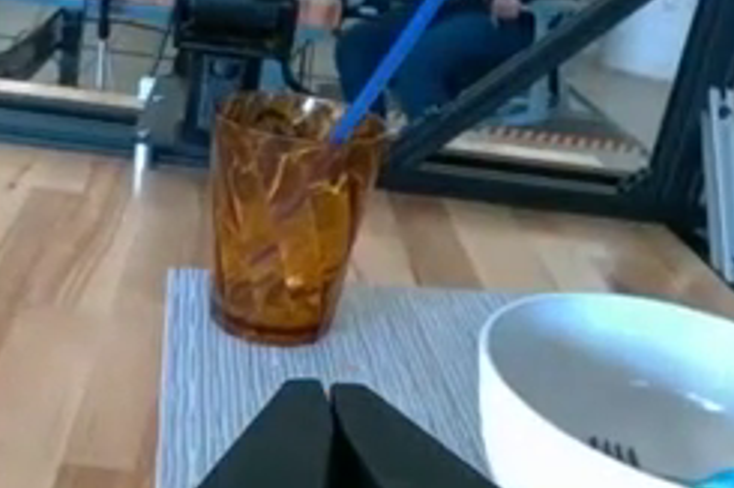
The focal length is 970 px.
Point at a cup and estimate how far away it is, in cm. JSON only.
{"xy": [289, 178], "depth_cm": 48.6}
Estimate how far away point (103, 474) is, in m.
0.406
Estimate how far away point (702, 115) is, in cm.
77.1
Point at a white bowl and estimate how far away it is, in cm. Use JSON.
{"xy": [636, 372], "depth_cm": 43.0}
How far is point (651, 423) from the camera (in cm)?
43.1
